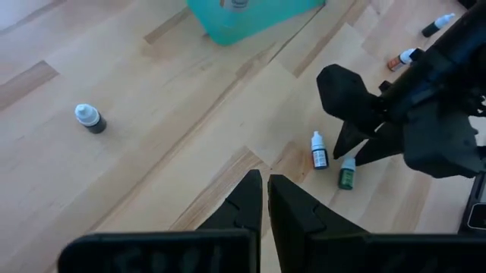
If objects in the photo were listed from top to bottom, which of the bottle seen at (x=89, y=118) or the small white cap seen at (x=350, y=161) would come later?
Answer:
the small white cap
Turned a quarter turn counterclockwise, would the small white cap seen at (x=350, y=161) sit above the bottle seen at (x=89, y=118) in the picture?
Answer:
yes
If a horizontal line sweeps down the photo from its top edge, which would it touch first, the bottle seen at (x=89, y=118) or the small white cap seen at (x=350, y=161)?
Answer:
the bottle
After turning this image 90 degrees to the right, is the small white cap seen at (x=350, y=161) in the top or bottom half?
Answer:
bottom
